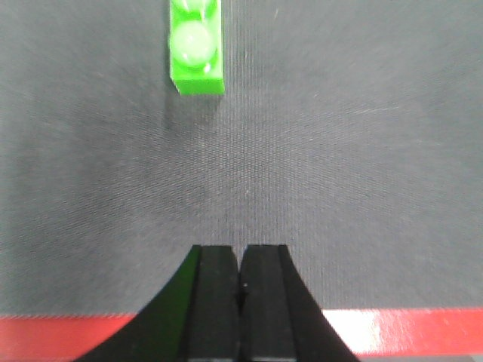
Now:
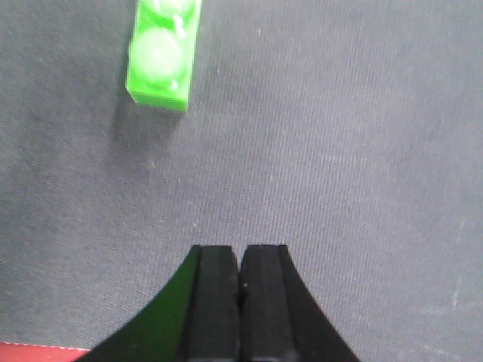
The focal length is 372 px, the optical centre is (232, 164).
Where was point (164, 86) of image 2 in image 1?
[202, 68]
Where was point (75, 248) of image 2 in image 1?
[149, 226]
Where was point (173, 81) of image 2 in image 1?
[208, 64]
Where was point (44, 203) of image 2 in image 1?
[119, 191]
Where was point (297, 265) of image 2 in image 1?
[350, 215]
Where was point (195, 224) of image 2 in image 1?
[248, 191]
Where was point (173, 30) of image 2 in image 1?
[201, 22]
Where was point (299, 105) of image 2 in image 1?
[325, 69]
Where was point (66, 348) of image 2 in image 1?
hidden
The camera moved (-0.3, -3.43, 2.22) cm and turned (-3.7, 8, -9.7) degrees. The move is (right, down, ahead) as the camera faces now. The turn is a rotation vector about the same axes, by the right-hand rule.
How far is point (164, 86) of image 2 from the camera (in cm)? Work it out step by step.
Match in image 1: (202, 68)
Lens distortion: small
Without the rotation = (202, 68) rotated by (3.7, -8, 9.7) degrees = (167, 32)
Shift in y = 32 - 86 = -54 px
Pixels from centre = 32 - 164 = -132 px
Depth = (focal length * move down - pixels from centre * move ahead) / shift = (372 * (-3.43) - (-132) * 2.22) / (-54) = (-1275.96 - (-293.04)) / (-54) = -982.92 / (-54) = 18.2 cm
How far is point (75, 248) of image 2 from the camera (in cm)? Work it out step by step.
Match in image 1: (149, 226)
Lens distortion: small
Without the rotation = (149, 226) rotated by (3.7, -8, 9.7) degrees = (86, 184)
Shift in y = 184 - 248 = -64 px
Pixels from centre = 184 - 164 = 20 px
Depth = (focal length * move down - pixels from centre * move ahead) / shift = (372 * (-3.43) - 20 * 2.22) / (-64) = (-1275.96 - 44.4) / (-64) = -1320.36 / (-64) = 20.6 cm
